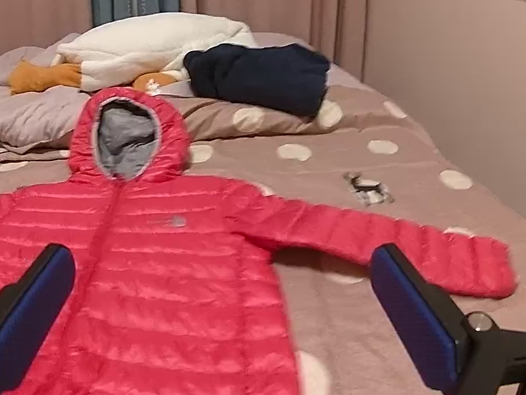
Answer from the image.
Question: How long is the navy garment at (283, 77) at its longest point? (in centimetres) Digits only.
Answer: 31.0

